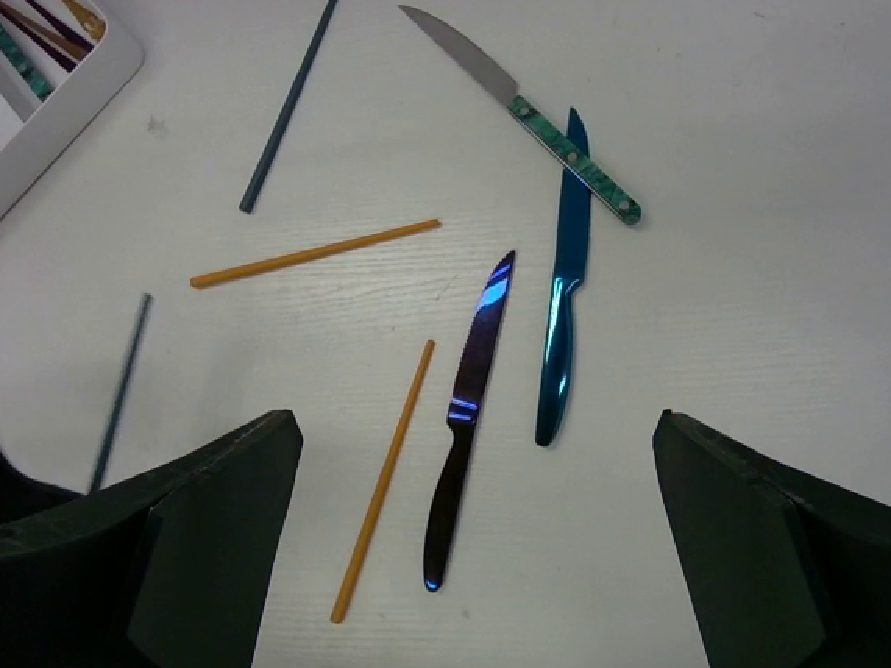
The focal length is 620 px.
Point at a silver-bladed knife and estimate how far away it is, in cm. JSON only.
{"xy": [489, 75], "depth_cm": 40.8}
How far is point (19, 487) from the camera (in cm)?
29.7
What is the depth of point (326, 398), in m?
0.41
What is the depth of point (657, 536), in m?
0.35
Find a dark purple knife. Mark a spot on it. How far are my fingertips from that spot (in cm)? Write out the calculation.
Where the fingertips would meet: pixel (472, 425), depth ≈ 14.9 cm
Dark purple knife: pixel (479, 350), depth ≈ 38.5 cm
Ahead = object depth − fingertip depth = 38.5 − 14.9 = 23.6 cm
Right of the fingertips ≈ 0.5 cm
Down from the fingertips ≈ -1.4 cm
Straight-line distance = √(ahead² + right² + down²) = √(23.6² + 0.5² + (-1.4)²) = 23.6 cm
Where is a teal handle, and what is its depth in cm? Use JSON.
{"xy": [568, 155], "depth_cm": 38.1}
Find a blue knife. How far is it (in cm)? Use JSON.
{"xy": [576, 197], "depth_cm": 38.3}
